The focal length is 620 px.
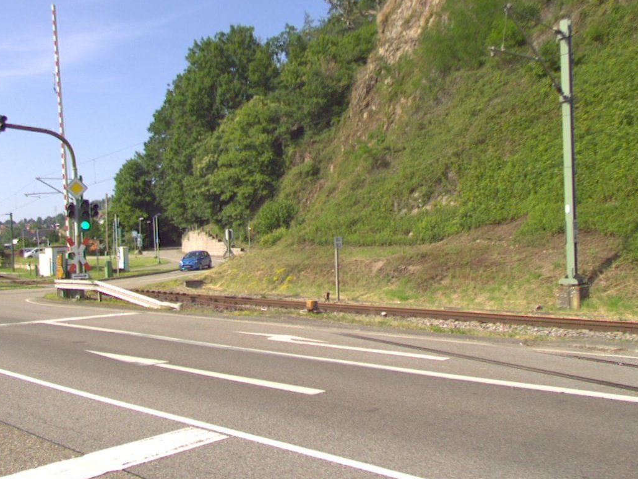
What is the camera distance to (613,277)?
1813 cm

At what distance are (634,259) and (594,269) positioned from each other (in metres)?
1.09

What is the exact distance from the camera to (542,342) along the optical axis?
42.3 ft

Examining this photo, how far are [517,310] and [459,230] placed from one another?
24.3 feet

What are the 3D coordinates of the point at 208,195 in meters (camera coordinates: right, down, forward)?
(-13.49, -5.17, 74.13)

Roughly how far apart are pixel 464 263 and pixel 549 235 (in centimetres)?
287

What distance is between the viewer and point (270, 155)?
72310 millimetres

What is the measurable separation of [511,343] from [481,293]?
894 centimetres

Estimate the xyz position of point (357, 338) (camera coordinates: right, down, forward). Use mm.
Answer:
(768, 1992, 12882)

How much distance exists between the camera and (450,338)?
42.4ft

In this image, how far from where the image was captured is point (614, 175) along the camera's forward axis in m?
21.9

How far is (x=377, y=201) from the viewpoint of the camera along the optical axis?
103 feet

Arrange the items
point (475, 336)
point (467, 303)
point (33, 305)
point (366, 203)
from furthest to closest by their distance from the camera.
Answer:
point (366, 203) > point (33, 305) > point (467, 303) > point (475, 336)

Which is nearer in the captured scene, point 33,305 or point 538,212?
point 538,212

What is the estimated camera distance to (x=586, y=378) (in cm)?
862

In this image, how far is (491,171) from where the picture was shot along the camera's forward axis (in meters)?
26.9

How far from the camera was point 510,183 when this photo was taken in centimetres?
2565

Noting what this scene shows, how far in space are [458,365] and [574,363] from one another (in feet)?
5.65

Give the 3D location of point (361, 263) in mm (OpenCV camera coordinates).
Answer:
(1773, 992, 27186)

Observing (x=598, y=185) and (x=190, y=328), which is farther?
(x=598, y=185)

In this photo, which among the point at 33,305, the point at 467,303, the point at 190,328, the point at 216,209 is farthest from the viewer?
the point at 216,209

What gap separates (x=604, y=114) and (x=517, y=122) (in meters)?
3.73
